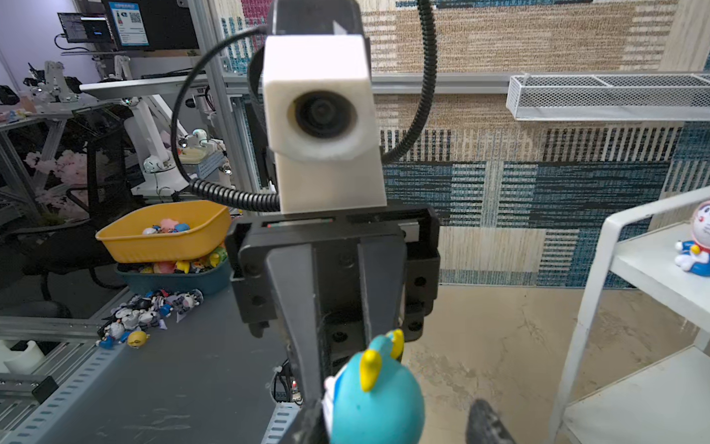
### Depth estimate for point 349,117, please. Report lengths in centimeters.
12.0 cm

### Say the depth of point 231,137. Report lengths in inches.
28.5 in

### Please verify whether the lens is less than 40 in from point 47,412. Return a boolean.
True

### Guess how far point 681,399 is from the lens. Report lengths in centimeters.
28.3 cm

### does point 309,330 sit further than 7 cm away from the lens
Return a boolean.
True

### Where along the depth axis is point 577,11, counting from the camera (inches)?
20.7 in

